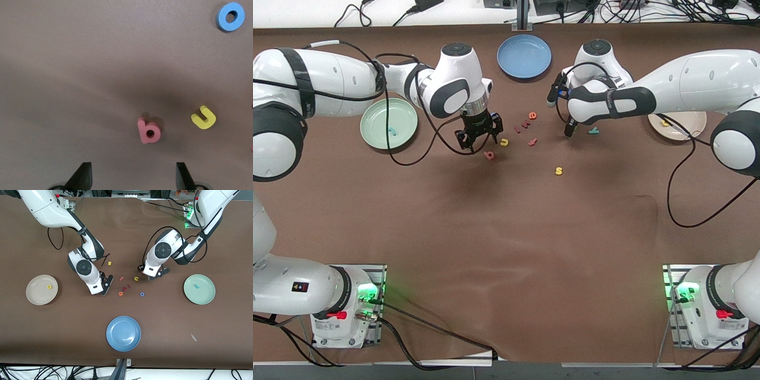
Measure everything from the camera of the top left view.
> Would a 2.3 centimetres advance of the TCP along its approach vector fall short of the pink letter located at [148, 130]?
Yes.
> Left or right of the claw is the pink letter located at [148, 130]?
right
